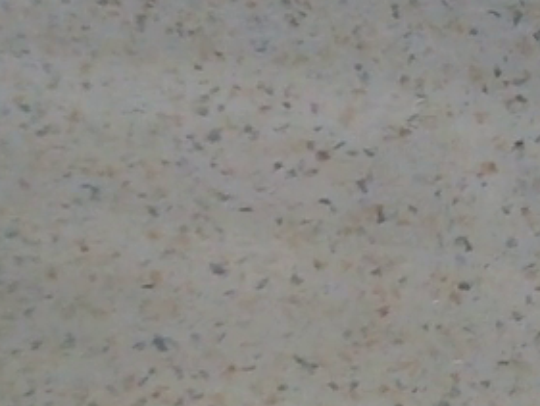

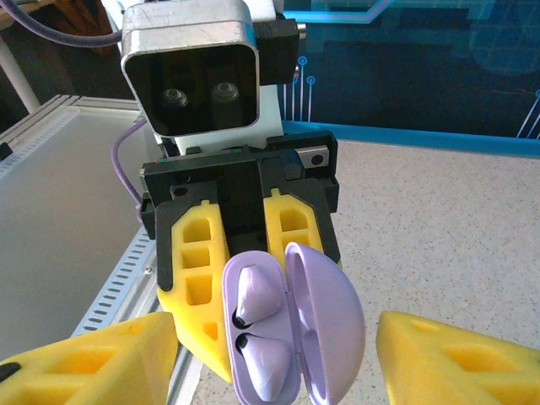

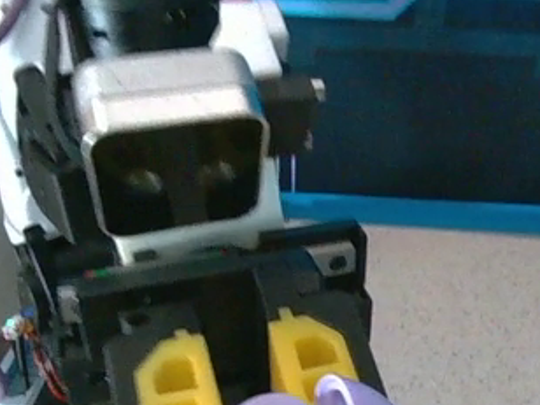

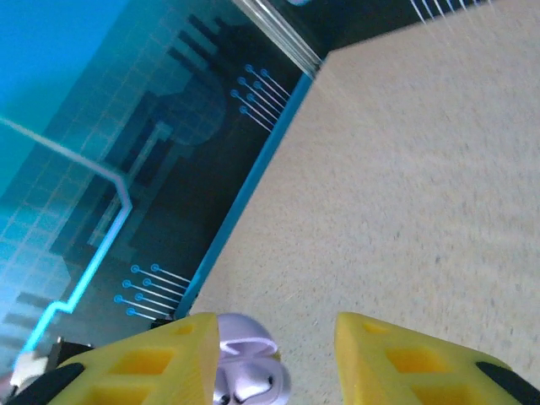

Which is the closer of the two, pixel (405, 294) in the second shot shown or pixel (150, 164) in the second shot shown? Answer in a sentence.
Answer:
Of pixel (405, 294) in the second shot shown and pixel (150, 164) in the second shot shown, nearest the camera position is pixel (150, 164) in the second shot shown.
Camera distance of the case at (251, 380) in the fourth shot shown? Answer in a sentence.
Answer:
The depth at the case at (251, 380) in the fourth shot shown is 14.1 cm.
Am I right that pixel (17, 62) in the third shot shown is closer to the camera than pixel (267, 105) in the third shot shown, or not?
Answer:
no
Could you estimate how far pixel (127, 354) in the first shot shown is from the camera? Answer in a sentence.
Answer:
The range from the camera to pixel (127, 354) in the first shot shown is 20.6 cm.
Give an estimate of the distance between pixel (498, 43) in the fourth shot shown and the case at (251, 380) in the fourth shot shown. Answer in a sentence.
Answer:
Between pixel (498, 43) in the fourth shot shown and the case at (251, 380) in the fourth shot shown, the distance is 55.0 cm.
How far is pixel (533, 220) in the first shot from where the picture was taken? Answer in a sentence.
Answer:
From the lens, pixel (533, 220) in the first shot is about 18.8 cm away.
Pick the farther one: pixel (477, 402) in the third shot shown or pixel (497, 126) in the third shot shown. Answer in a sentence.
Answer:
Of pixel (477, 402) in the third shot shown and pixel (497, 126) in the third shot shown, the more distant from the viewpoint is pixel (497, 126) in the third shot shown.
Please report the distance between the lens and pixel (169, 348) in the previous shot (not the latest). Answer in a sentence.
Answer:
Along the camera's viewing axis, pixel (169, 348) in the previous shot (not the latest) is 18.0 cm out.
